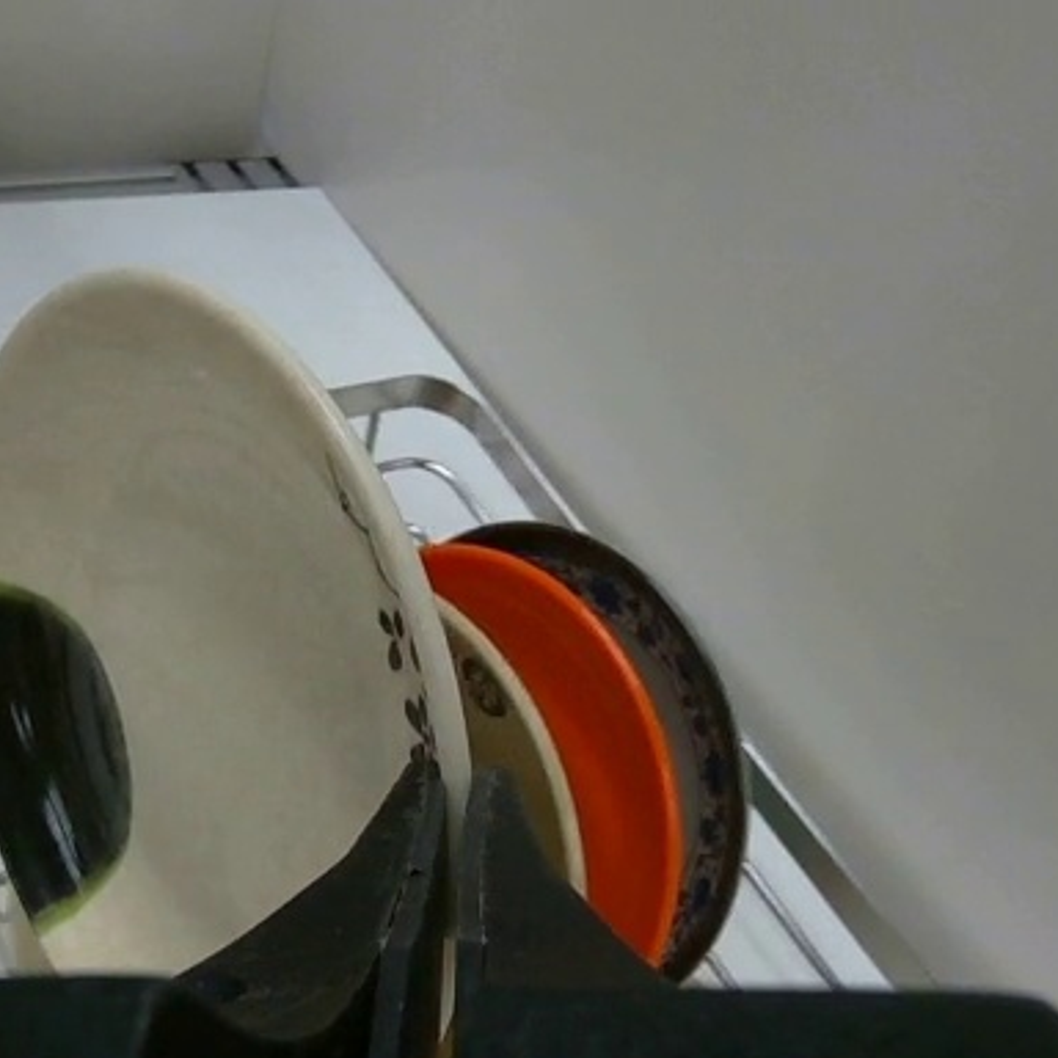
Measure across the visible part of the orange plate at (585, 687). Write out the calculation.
Actual size ≈ 10.2 cm
Opposite edges: (496, 553), (674, 910)
Size in pixels = √((674 − 496)² + (910 − 553)²) = 399 px
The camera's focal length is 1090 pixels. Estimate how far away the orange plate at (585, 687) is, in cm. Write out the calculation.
Distance from the camera = focal length × actual size ÷ size in pixels = 1090 × 10.2 ÷ 399 = 27.9 cm
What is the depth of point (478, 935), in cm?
8.6
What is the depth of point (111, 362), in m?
0.182
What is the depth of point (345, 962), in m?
0.080
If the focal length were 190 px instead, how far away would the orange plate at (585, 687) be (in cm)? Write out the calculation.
Distance from the camera = focal length × actual size ÷ size in pixels = 190 × 10.2 ÷ 399 = 4.9 cm
